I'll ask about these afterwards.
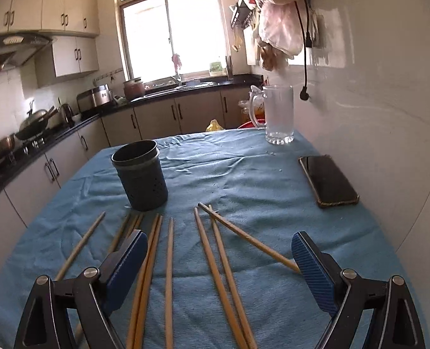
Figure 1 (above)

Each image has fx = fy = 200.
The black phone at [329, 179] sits 31.1 cm from the camera.
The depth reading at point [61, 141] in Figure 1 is 100.1 cm.
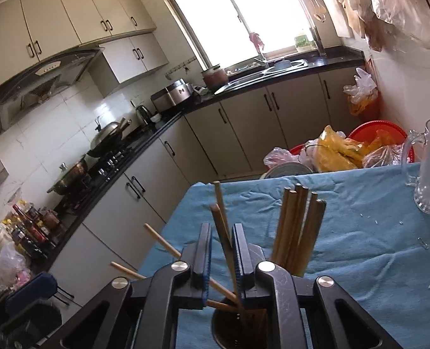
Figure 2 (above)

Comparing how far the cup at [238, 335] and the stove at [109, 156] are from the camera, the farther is the stove.
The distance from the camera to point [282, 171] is 77.3 cm.
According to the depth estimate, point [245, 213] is 41.7 cm from the camera.
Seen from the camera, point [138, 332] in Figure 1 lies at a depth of 13.6 cm.
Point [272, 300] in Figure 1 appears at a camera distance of 16.2 cm.
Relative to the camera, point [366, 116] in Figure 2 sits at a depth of 79.7 cm.
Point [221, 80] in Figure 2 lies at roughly 160.5 cm from the camera.
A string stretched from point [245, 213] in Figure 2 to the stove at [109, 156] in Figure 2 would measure 115.8 cm.
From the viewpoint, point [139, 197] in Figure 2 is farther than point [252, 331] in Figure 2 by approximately 96.5 cm.
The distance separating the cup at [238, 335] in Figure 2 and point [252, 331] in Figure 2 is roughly 1.6 cm.
